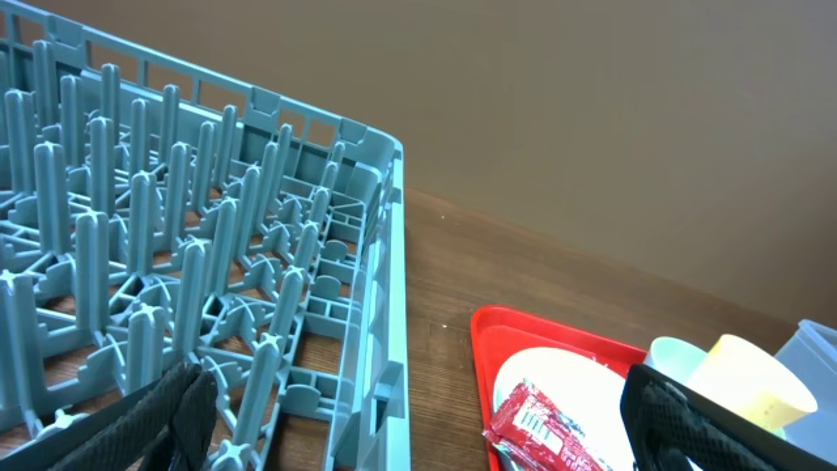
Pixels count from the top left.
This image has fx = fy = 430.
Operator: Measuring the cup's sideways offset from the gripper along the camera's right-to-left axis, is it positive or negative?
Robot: negative
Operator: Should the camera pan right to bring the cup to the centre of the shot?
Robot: yes
